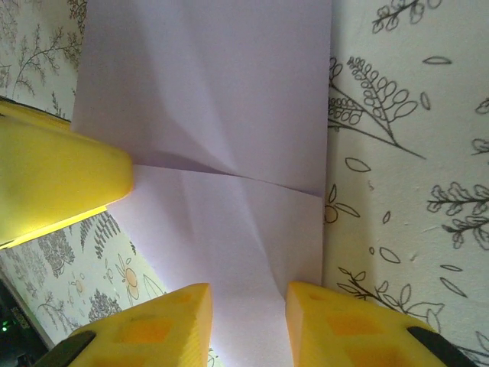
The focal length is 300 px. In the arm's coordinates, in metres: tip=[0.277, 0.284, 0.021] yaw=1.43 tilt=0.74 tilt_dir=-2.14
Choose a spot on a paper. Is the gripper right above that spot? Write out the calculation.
Paper: at (206, 86)
Going straight down, the gripper lands at: (262, 288)
Offset right in the picture ≈ -0.018 m
Offset up in the picture ≈ 0.066 m
Picture right, in the arm's axes = (cos(yaw), sin(yaw)) = (cos(1.43), sin(1.43)) = (0.140, 0.990)
Picture up, in the arm's axes = (-sin(yaw), cos(yaw)) = (-0.990, 0.140)
Move = offset right × picture right + offset up × picture up = -0.018 × (0.140, 0.990) + 0.066 × (-0.990, 0.140) = (-0.068, -0.009) m
Target = tip + move = (0.277, 0.284) + (-0.068, -0.009) = (0.209, 0.275) m
Distance to move = √((-0.068)² + (-0.009)²) = 0.069 m
Lined up (within 0.02 m)? 0.069 ≥ 0.02, so no
